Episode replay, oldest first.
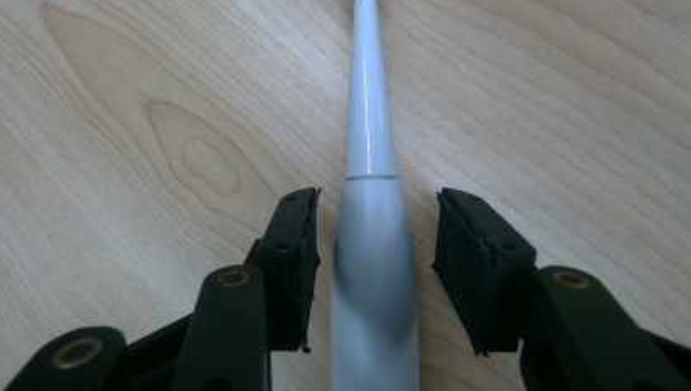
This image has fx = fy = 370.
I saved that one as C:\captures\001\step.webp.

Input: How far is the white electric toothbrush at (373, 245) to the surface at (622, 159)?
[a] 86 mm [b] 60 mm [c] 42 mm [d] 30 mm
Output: a
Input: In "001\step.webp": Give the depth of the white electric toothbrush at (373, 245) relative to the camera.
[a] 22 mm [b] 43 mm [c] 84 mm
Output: c
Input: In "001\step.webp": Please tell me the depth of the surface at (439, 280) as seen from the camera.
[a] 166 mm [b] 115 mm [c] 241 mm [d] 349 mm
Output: b
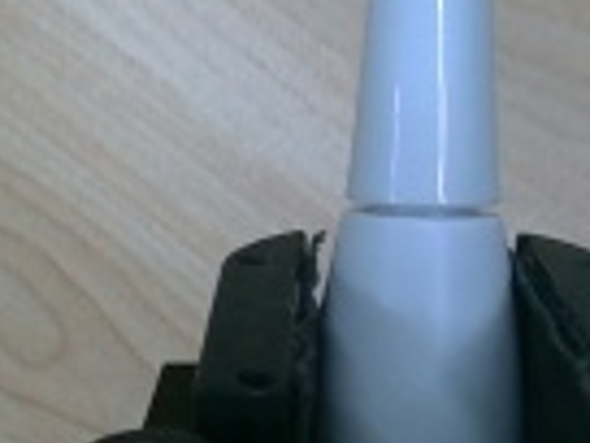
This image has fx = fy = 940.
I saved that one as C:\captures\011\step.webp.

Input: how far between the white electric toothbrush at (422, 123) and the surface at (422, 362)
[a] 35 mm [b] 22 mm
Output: b
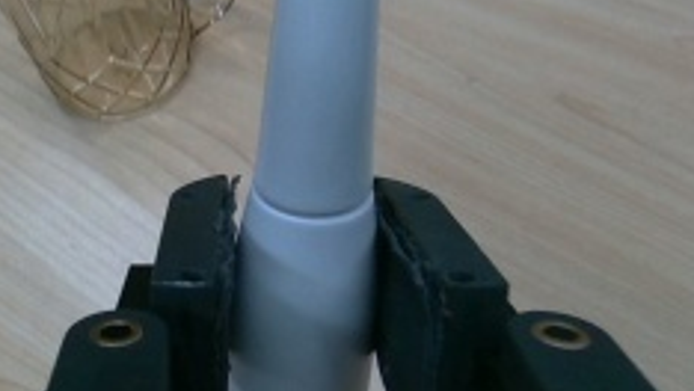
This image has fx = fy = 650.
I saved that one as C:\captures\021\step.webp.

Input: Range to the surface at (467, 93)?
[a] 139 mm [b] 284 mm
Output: b
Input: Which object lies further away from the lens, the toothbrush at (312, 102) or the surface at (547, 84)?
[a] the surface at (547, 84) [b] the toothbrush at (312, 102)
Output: a
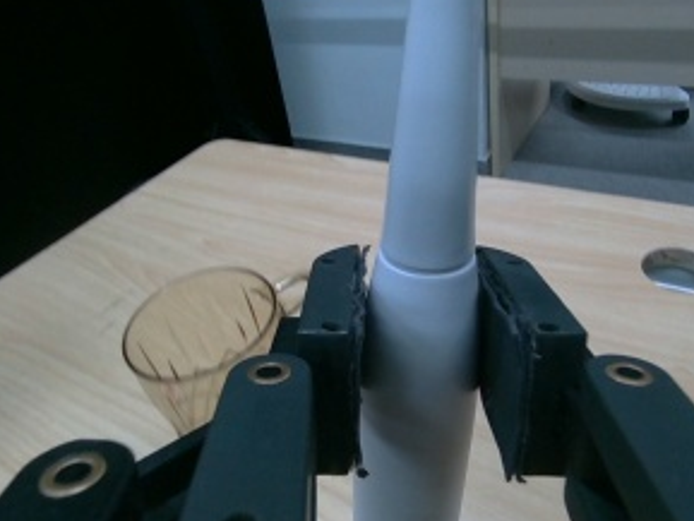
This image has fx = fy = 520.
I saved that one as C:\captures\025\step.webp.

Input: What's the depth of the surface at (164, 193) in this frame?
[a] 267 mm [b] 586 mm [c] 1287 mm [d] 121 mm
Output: b
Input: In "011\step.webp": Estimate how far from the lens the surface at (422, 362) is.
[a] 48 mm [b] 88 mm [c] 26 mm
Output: b
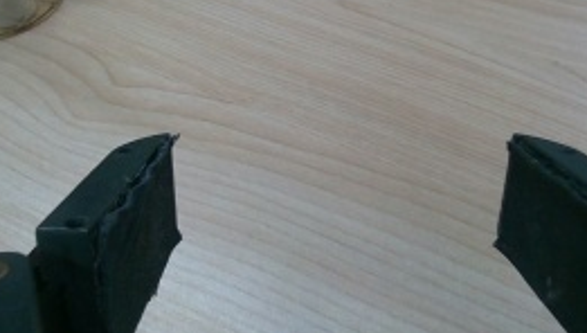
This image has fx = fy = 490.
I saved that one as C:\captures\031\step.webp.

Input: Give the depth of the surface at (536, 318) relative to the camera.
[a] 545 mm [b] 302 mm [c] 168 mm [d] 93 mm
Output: c
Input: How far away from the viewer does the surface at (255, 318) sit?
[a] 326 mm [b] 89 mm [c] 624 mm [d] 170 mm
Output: d
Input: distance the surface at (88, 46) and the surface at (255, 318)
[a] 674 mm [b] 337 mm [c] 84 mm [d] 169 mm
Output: d
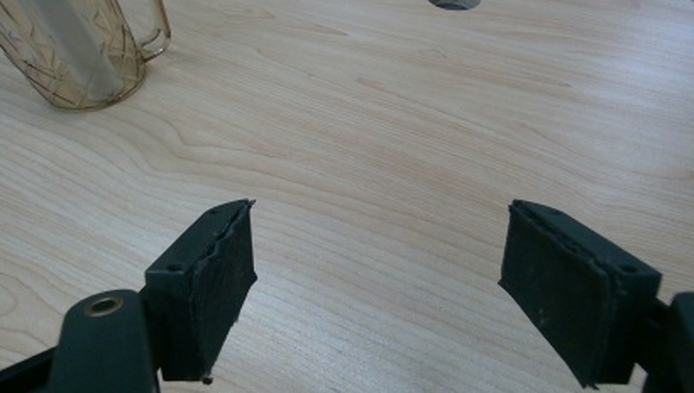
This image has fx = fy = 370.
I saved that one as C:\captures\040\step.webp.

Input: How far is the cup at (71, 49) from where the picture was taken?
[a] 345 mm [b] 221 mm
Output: b
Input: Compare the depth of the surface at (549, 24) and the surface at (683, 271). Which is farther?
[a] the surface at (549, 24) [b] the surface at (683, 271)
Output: a
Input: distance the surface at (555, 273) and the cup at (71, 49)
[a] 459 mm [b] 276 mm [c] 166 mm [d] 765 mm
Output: b
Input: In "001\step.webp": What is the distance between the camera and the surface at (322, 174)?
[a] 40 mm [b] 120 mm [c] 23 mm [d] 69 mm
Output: b
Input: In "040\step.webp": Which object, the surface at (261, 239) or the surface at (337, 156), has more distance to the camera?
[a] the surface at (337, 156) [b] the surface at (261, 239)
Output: a
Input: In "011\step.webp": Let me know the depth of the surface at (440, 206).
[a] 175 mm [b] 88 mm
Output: b
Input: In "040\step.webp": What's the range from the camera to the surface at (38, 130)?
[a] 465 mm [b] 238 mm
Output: b
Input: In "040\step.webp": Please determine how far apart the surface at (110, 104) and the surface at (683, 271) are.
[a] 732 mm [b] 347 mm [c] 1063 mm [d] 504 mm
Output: b
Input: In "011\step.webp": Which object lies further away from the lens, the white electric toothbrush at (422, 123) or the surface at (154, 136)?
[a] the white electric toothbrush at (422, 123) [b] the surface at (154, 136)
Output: b
